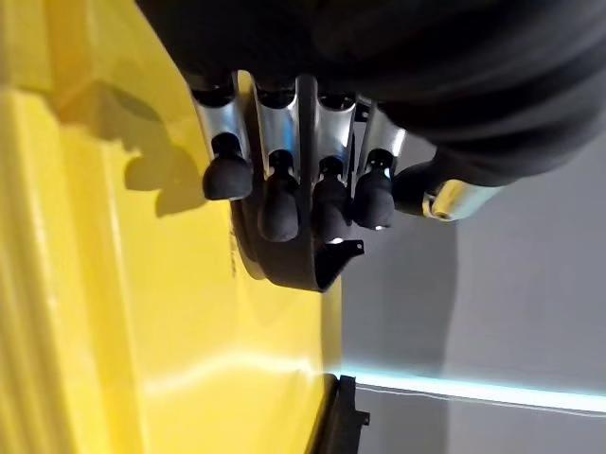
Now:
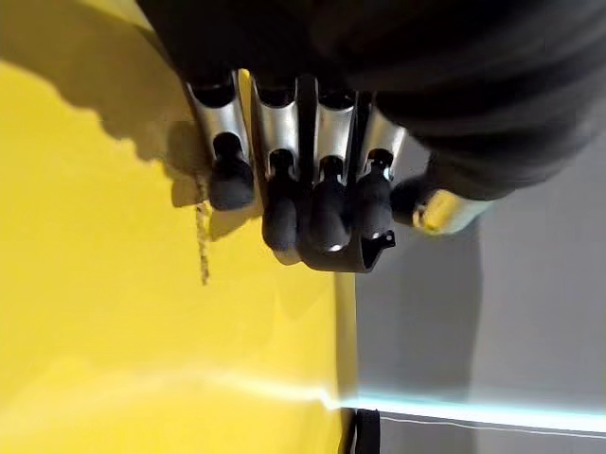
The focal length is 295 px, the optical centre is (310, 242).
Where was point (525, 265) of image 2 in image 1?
[499, 258]
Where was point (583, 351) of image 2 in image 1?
[546, 336]
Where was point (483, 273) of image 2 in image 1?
[461, 264]
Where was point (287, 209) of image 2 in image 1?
moved
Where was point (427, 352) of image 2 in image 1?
[407, 332]
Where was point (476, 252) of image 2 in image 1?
[456, 244]
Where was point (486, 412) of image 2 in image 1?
[456, 386]
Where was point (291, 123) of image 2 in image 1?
moved
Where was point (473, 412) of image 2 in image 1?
[446, 386]
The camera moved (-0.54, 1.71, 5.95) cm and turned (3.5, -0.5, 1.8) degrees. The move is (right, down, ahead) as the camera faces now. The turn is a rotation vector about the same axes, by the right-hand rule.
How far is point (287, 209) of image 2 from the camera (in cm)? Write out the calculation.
Same point in image 1: it moved, so can't triangulate
Depth ≈ 11.9 cm
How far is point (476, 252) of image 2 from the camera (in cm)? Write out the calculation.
Same point in image 1: (456, 244)
Lens distortion: small
Corrected for the turn = (456, 244) rotated by (-3.5, 0.5, -1.8) degrees = (460, 257)
Shift in x = 460 - 476 = -16 px
Pixels from centre = 460 - 310 = 150 px
Depth = (focal length * move right - pixels from centre * move ahead) / shift = (295 * (-0.54) - 150 * 5.95) / (-16) = (-159.3 - 892.5) / (-16) = -1051.8 / (-16) = 65.7 cm
